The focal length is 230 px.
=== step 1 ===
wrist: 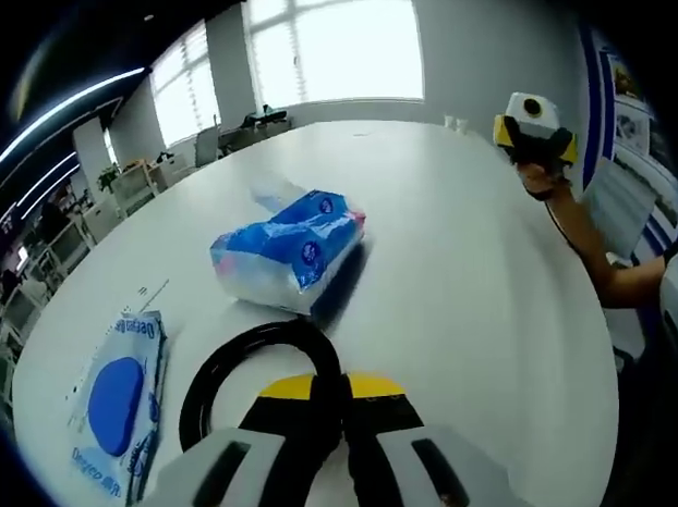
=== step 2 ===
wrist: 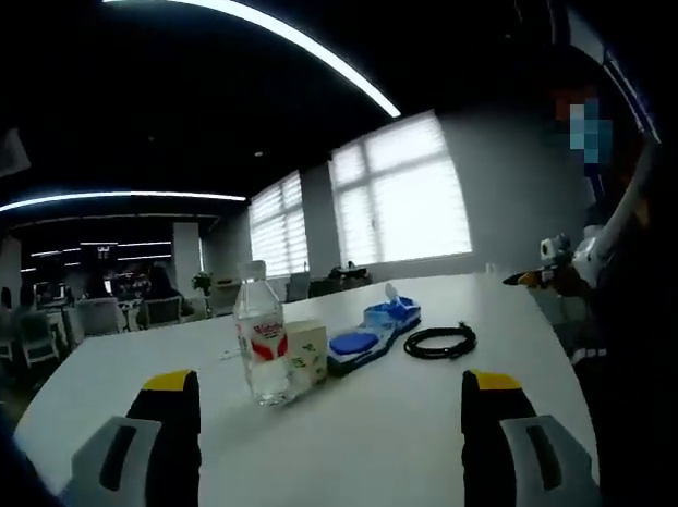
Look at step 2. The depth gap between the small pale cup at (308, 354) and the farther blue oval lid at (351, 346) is 11 cm.
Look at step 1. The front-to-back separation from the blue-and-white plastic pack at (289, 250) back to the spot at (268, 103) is 188 cm.
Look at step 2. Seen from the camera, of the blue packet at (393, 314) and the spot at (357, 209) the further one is the spot at (357, 209).
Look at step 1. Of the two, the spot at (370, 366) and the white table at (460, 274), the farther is the white table at (460, 274).
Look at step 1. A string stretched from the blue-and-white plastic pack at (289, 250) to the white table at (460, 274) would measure 17 cm.
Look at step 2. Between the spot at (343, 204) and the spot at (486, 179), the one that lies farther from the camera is the spot at (343, 204).
